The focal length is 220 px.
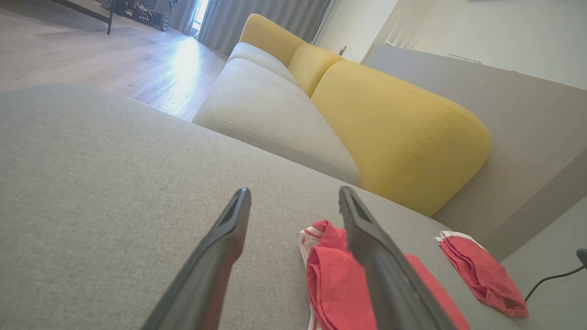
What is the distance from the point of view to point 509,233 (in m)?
0.72

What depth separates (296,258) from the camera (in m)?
0.25

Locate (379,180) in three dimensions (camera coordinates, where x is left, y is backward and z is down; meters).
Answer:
(-0.294, -0.770, 0.018)

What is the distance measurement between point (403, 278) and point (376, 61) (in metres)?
1.88

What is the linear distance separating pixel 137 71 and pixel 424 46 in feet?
6.46

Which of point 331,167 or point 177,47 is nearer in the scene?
point 331,167

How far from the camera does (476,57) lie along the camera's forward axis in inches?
47.07

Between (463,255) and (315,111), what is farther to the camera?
(315,111)

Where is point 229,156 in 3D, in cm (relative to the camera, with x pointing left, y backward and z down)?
(10.4, -36.8, -3.1)

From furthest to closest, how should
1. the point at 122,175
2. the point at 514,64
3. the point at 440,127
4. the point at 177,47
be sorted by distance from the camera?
the point at 177,47
the point at 514,64
the point at 440,127
the point at 122,175

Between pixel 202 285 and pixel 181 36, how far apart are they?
3641mm

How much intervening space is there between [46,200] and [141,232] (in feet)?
0.27

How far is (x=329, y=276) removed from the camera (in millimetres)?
206

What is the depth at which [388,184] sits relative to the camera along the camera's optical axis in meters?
0.75

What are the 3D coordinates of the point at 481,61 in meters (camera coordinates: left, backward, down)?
(-1.016, -1.161, -0.614)

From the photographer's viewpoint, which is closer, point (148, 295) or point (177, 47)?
point (148, 295)

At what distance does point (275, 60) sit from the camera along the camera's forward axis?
2216 millimetres

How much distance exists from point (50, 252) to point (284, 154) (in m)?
0.53

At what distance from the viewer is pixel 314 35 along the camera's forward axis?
3.30 metres

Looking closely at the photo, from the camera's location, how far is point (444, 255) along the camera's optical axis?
1.456ft

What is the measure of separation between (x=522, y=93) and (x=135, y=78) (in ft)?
5.97

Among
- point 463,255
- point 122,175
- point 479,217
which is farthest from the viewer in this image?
point 479,217

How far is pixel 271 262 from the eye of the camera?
23.5 centimetres
